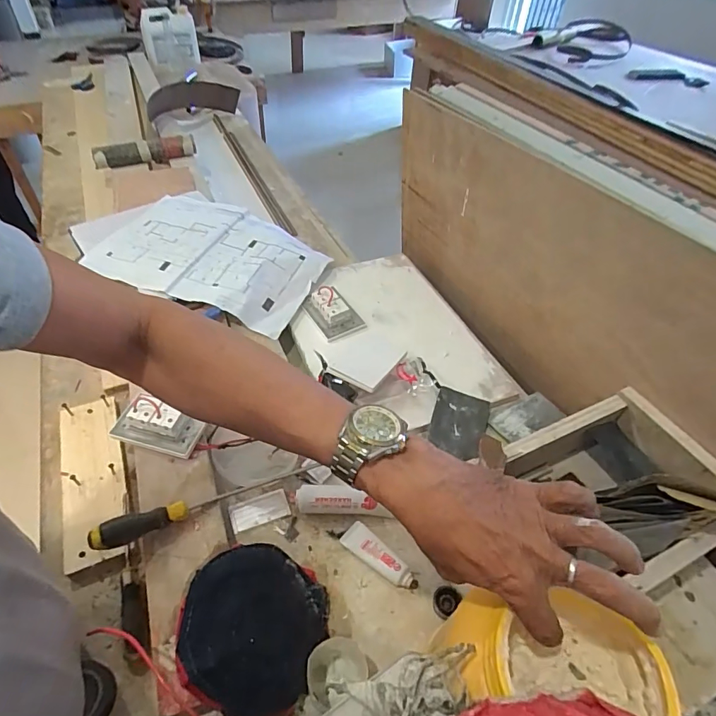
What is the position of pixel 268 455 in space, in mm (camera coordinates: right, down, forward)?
(-131, 141, 639)

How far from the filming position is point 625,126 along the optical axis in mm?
1963

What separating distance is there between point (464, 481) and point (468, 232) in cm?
61.6

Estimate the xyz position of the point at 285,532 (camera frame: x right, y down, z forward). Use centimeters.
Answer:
(-9.6, 22.8, 57.5)

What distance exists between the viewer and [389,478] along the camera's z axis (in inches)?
12.55

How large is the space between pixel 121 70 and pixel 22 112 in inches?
23.86

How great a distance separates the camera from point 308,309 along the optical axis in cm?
82.6

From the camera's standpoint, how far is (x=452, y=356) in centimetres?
77.6

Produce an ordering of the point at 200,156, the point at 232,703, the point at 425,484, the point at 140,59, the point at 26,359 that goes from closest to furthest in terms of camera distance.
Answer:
the point at 425,484 < the point at 232,703 < the point at 200,156 < the point at 26,359 < the point at 140,59

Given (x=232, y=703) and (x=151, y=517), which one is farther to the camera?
(x=151, y=517)

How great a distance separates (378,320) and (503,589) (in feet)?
1.86

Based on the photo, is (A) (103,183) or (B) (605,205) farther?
(A) (103,183)

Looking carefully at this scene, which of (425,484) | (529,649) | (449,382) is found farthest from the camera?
(449,382)

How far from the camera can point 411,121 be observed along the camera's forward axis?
871 mm

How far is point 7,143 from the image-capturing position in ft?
6.68

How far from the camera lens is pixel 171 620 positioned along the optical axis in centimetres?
46.4

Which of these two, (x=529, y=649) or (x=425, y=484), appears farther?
(x=529, y=649)

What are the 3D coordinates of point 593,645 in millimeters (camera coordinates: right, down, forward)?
(191, 236, 373)

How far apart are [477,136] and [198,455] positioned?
664 millimetres

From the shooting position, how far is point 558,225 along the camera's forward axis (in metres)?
0.67

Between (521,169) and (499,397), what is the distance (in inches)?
13.42

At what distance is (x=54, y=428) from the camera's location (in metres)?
0.67

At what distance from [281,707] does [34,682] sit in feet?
0.73
